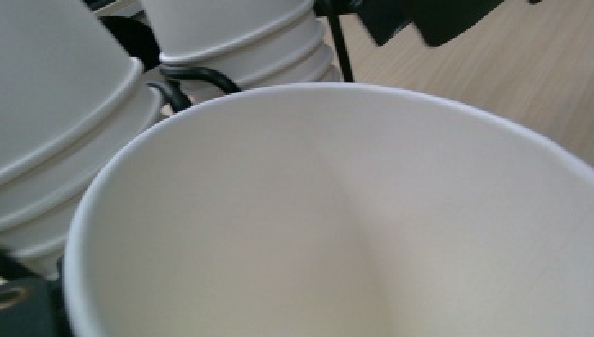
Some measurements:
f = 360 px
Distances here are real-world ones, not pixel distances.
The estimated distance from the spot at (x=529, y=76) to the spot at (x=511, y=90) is 1 inch.
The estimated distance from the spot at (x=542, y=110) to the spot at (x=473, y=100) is 2 inches.
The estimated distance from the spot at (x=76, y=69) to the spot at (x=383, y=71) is 13 inches.
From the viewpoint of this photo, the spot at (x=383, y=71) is 15 inches away.
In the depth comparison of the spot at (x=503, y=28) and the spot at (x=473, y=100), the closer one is the spot at (x=473, y=100).
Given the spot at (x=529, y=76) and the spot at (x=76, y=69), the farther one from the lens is the spot at (x=529, y=76).
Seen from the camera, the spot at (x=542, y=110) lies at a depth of 10 inches.
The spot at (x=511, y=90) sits 11 inches from the camera.
